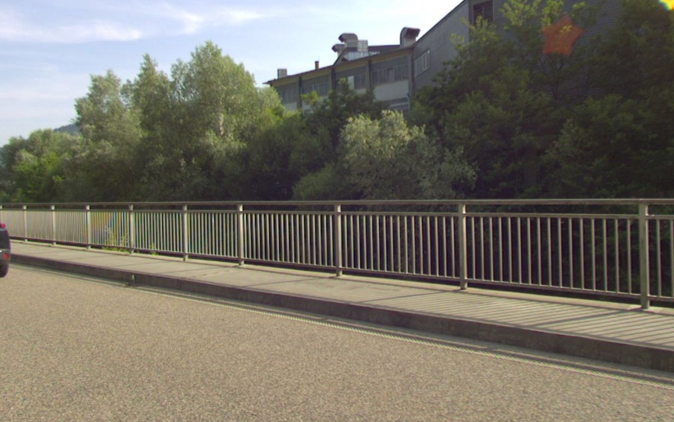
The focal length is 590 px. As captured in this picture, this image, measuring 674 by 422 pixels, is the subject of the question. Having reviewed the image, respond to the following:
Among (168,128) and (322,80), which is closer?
(168,128)

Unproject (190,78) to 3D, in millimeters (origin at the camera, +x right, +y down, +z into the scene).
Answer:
(-10853, -9519, 42989)

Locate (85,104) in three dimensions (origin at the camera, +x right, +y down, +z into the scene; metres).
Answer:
(-21.60, -8.90, 49.82)

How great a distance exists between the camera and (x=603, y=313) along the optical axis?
27.4m

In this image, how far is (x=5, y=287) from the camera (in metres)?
10.7

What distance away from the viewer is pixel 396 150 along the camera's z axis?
1071 inches

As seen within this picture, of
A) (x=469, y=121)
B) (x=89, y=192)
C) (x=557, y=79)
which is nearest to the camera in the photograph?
(x=469, y=121)

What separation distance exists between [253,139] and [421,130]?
23.3m

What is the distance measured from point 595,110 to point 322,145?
1799 cm

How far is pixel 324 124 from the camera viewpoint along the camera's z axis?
137ft

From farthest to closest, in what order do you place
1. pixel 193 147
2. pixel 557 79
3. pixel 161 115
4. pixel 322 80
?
pixel 322 80, pixel 193 147, pixel 161 115, pixel 557 79

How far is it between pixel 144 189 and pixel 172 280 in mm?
38503

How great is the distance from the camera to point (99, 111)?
52.3m

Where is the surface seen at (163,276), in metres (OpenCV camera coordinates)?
(-3.07, 1.12, 10.34)

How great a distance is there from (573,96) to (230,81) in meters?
23.9

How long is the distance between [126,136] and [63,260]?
3801 centimetres

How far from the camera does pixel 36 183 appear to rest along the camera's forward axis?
74122 mm

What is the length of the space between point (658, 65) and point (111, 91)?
4184cm

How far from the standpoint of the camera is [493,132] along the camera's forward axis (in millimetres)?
29719

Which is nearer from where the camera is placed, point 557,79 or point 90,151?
point 557,79

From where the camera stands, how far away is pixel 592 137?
2640 centimetres

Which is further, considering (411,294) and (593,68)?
(593,68)

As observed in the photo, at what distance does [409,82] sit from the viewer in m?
57.2
